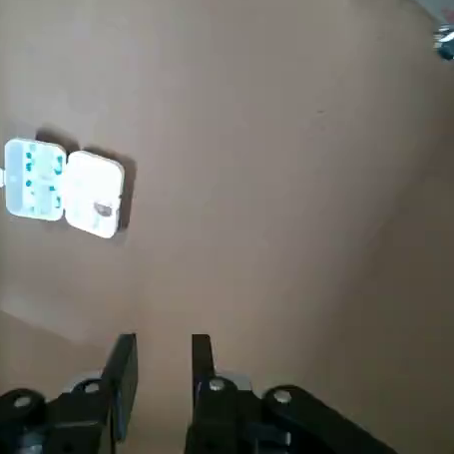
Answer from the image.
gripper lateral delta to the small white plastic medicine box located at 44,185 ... Left by 18 cm.
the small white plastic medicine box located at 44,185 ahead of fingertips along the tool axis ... 37 cm.
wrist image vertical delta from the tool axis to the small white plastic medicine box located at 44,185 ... Up by 5 cm.
